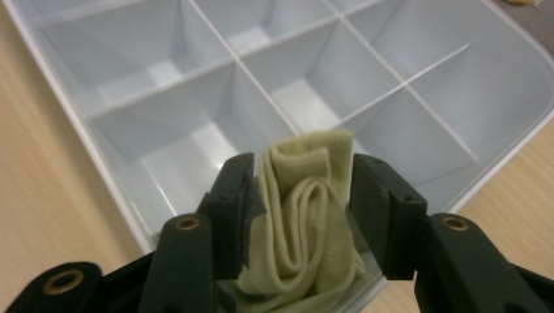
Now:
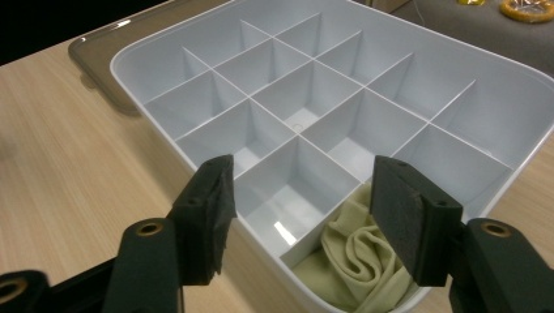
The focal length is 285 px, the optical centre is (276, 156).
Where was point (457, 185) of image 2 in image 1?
[411, 165]
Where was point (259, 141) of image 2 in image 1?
[188, 55]
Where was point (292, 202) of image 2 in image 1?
[216, 150]
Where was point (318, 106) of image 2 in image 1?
[277, 29]
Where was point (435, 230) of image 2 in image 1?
on the gripper
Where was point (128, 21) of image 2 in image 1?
out of view
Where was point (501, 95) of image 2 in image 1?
[490, 71]
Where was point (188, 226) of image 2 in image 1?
on the gripper
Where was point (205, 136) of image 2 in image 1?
[102, 28]
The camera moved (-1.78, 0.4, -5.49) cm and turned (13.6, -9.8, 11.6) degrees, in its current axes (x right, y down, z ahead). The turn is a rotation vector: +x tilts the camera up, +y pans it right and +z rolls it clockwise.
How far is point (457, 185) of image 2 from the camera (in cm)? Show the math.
Match in image 1: (411, 165)
Lens distortion: small
Corrected for the turn = (411, 165) rotated by (-13.6, 9.8, -11.6) degrees = (487, 202)
Parallax in x = 487 − 457 = 30 px
Pixels from centre = 487 − 276 = 211 px
Depth = (focal length × move right − pixels from centre × move ahead) ÷ parallax = (285 × (-1.78) − 211 × (-5.49)) ÷ 30 = (-507.3 − (-1158.39)) ÷ 30 = 651.09 ÷ 30 = 21.7 cm
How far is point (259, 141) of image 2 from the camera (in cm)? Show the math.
Match in image 1: (188, 55)
Lens distortion: small
Corrected for the turn = (188, 55) rotated by (-13.6, 9.8, -11.6) degrees = (232, 142)
Parallax in x = 232 − 259 = -27 px
Pixels from centre = 232 − 276 = -44 px
Depth = (focal length × move right − pixels from centre × move ahead) ÷ parallax = (285 × (-1.78) − (-44) × (-5.49)) ÷ (-27) = (-507.3 − 241.56) ÷ (-27) = -748.86 ÷ (-27) = 27.7 cm
